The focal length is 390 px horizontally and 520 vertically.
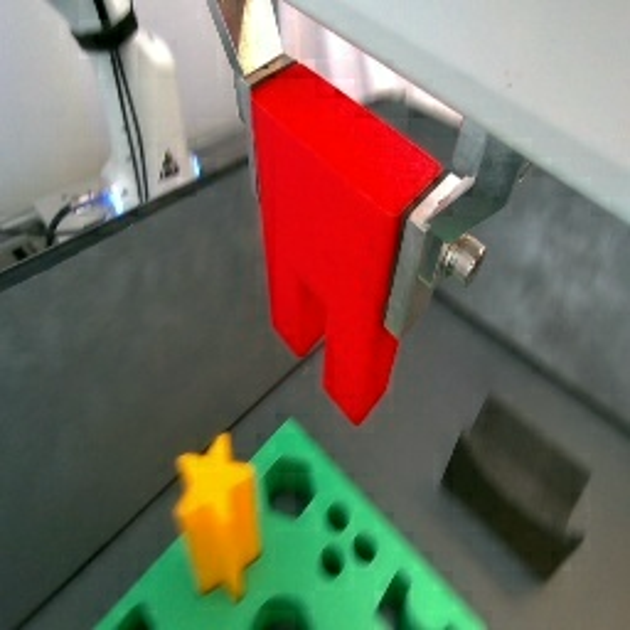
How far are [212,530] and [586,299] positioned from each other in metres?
0.540

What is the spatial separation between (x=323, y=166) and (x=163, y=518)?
1.248 feet

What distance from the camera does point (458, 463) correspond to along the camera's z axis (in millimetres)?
408

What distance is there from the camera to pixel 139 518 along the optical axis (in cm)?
40.3

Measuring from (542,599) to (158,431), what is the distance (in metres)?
0.412

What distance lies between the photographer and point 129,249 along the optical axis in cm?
41.6

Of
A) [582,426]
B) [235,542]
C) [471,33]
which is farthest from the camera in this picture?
[582,426]

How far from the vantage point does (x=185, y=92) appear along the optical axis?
921mm

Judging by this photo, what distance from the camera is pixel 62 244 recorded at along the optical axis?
0.409 meters

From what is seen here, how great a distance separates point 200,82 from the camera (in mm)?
937

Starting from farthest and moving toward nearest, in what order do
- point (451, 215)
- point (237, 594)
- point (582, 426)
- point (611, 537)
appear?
point (582, 426)
point (611, 537)
point (237, 594)
point (451, 215)

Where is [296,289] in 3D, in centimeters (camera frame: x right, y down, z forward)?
(-0.5, -0.9, 17.0)

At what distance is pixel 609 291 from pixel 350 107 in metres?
0.558

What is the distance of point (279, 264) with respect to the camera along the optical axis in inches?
6.64

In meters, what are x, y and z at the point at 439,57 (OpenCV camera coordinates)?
(0.025, -0.037, 0.073)

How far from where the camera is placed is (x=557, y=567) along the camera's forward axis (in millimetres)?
365

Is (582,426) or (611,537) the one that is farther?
(582,426)

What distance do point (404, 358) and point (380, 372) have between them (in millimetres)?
398

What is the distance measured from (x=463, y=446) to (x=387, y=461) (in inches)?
3.70

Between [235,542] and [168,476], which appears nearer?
[235,542]

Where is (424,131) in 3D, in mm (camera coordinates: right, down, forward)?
(206, -246, 675)

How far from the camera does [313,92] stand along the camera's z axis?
131 millimetres

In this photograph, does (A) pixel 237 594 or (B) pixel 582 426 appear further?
(B) pixel 582 426
